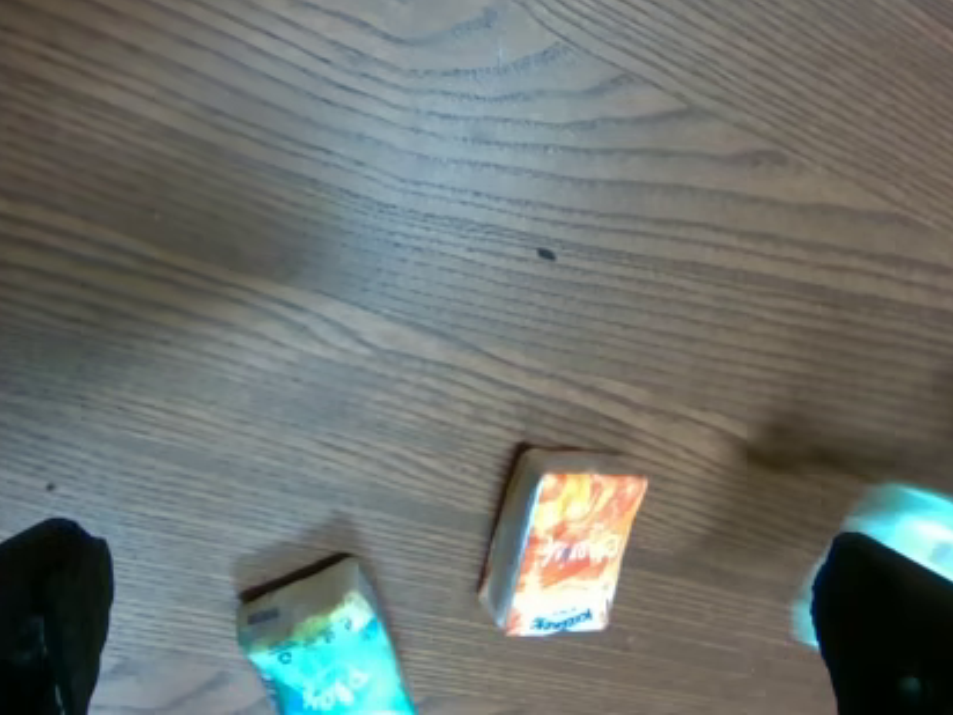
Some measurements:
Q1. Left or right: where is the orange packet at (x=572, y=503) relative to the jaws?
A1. Right, as far as I can tell.

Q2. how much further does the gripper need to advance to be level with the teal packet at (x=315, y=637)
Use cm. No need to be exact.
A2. The teal packet at (x=315, y=637): 12 centimetres.

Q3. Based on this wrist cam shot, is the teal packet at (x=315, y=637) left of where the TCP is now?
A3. yes

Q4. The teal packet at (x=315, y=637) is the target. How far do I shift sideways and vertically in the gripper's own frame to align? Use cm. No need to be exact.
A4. Move 5 centimetres left and 16 centimetres down.

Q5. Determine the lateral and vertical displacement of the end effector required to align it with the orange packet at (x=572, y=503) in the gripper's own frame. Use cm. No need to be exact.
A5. You'd move 5 centimetres right and 13 centimetres down.

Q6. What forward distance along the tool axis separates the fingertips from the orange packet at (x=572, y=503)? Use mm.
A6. Around 166 millimetres to go.

